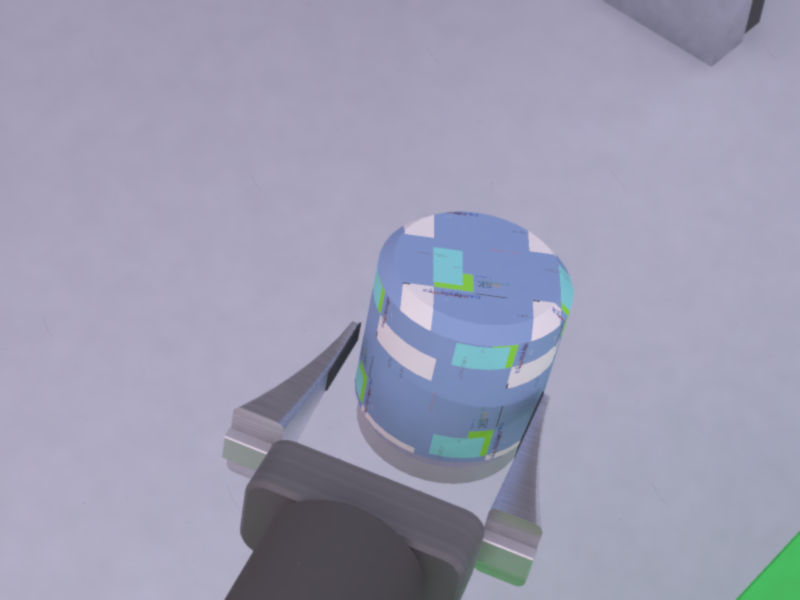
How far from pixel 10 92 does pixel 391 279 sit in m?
1.71

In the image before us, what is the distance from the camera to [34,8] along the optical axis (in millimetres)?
2321

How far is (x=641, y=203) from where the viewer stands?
2.08 m

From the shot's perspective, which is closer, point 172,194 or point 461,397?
point 461,397

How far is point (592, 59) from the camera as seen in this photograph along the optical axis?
225.4 cm

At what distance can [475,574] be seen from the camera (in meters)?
1.73

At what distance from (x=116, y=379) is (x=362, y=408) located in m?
1.27

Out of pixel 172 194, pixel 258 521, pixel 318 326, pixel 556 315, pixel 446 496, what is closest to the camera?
pixel 258 521

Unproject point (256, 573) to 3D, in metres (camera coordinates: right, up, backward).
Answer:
(-0.051, -0.096, -0.532)

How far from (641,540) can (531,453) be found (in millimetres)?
1183

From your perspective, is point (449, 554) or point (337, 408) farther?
point (337, 408)

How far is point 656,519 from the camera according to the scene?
1.77m

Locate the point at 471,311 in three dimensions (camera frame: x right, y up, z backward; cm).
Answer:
(2.9, -0.5, -61.4)

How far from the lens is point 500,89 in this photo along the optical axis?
2.21 meters

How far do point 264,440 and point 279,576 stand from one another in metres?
0.09

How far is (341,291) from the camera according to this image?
1.98 meters

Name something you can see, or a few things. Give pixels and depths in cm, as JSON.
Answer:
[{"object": "jar", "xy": [458, 344], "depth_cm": 61.0}]

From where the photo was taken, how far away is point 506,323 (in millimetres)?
612
